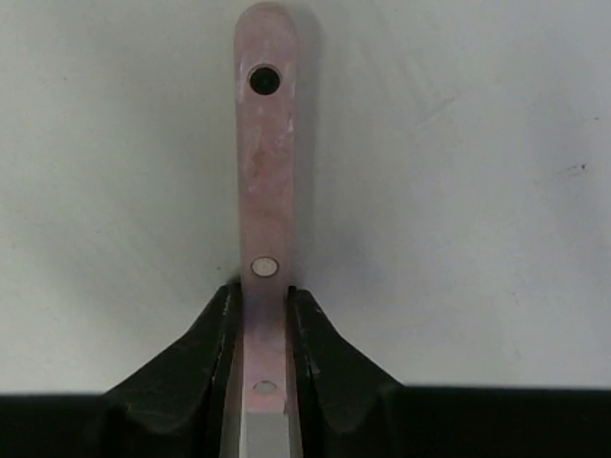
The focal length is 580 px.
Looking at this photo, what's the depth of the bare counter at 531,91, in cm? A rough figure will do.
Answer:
12 cm.
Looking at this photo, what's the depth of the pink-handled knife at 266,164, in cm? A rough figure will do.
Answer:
12 cm.
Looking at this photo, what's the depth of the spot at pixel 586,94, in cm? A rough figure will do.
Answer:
12 cm.
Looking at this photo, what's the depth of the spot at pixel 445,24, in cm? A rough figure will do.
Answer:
11 cm.
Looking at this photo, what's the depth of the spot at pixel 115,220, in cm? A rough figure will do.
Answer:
13 cm.
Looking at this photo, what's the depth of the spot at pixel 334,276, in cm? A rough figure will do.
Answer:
15 cm.
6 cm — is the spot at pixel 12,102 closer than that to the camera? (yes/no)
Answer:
No.
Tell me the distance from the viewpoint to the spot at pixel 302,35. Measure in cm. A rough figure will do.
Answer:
11 cm.
